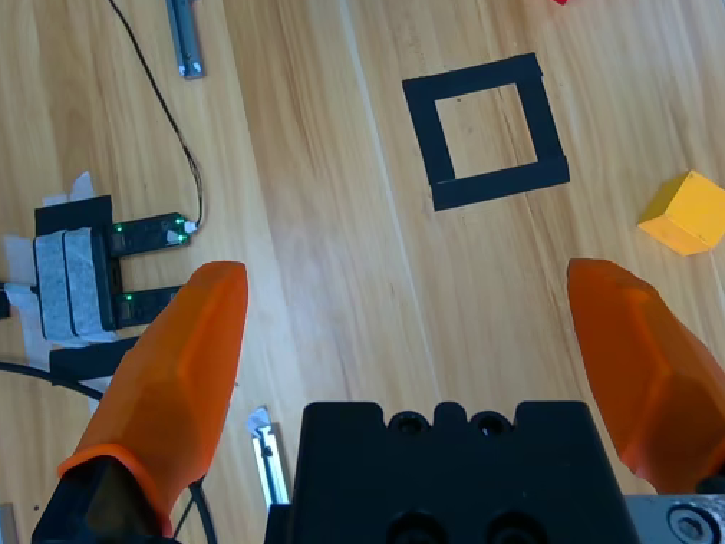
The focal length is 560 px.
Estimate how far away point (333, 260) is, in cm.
40.4
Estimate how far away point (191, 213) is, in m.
0.41
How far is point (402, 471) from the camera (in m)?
0.07
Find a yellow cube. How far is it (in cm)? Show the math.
Location: (691, 214)
Opposite edges: (658, 193), (721, 235)
Size in pixels = √((721 − 658)² + (235 − 193)²) = 76 px
Physical size ≈ 4.9 cm
Depth = focal length × physical size / size in pixels = 560 × 4.9 / 76 = 36.1 cm
